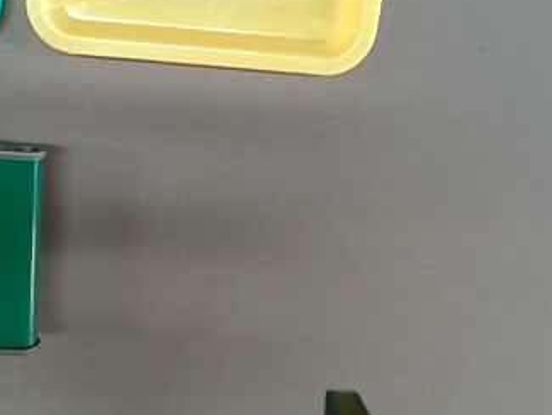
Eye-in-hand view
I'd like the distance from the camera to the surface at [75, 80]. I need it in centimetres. Approx. 50.1 cm.
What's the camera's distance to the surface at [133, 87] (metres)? Approx. 0.511 m.
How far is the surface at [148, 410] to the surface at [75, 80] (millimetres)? Approx. 308 mm.
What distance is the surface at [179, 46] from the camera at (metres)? Approx. 0.488 m.
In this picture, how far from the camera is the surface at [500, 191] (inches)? Approx. 23.7 in.
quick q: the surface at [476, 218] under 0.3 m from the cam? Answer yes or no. No.
